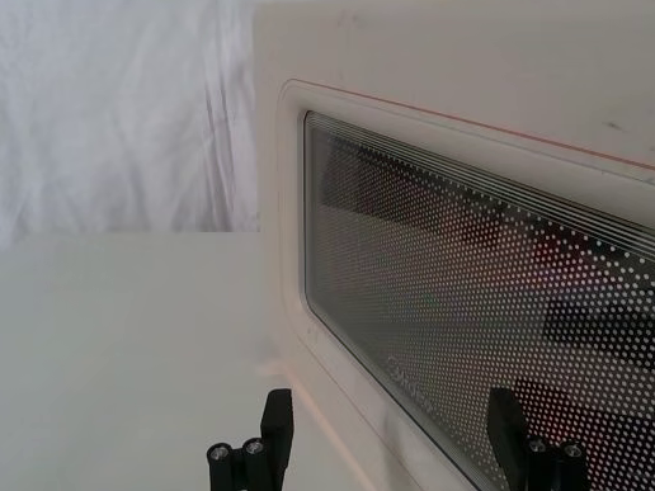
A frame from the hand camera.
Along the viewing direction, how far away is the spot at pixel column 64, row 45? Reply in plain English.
I'd say 24.2 inches.

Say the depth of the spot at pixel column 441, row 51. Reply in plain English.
Its depth is about 6.8 inches.

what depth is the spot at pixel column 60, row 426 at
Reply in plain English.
The camera is 13.4 inches from the spot at pixel column 60, row 426.

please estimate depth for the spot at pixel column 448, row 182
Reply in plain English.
Approximately 7.4 inches.

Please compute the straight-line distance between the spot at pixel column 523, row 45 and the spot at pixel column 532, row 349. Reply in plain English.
4.1 inches or so.

